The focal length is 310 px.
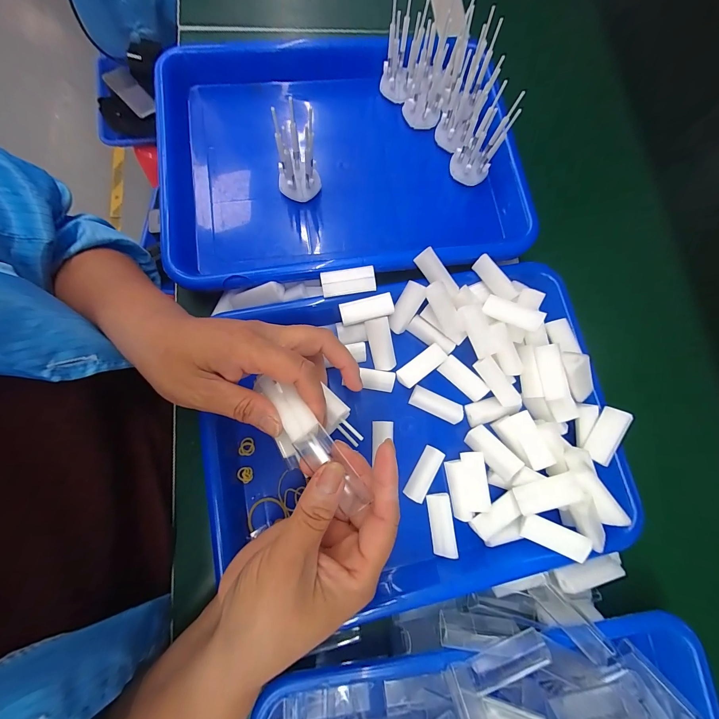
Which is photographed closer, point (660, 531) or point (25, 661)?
point (25, 661)

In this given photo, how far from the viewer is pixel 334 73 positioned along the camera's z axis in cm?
33.0

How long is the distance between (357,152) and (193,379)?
0.922 ft

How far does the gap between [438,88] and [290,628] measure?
0.433 m

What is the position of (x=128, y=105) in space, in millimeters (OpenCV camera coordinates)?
(-476, -524, 645)

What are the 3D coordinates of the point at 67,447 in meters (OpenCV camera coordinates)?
(-0.187, 0.056, 0.200)

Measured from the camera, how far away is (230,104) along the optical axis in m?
0.317

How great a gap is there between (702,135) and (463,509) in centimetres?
125.9

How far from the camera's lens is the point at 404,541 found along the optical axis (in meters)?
0.260

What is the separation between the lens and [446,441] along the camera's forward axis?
275mm

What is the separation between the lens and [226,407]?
7.28 inches

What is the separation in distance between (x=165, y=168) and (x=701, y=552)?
1206 millimetres

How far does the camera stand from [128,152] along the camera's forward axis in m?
1.086

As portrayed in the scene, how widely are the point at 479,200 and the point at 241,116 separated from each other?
10.15 inches

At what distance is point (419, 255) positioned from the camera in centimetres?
26.6

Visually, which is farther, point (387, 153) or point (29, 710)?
point (387, 153)

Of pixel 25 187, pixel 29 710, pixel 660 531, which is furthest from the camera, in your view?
pixel 660 531

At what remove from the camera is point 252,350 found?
0.587 feet

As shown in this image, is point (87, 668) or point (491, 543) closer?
point (87, 668)

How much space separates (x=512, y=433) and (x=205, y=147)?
39.3cm

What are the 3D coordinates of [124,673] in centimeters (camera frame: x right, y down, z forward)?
(-13.6, 18.2, 18.2)

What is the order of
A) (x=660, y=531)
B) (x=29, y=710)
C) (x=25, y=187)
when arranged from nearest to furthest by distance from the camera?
(x=29, y=710), (x=25, y=187), (x=660, y=531)

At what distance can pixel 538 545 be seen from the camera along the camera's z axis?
0.246 m
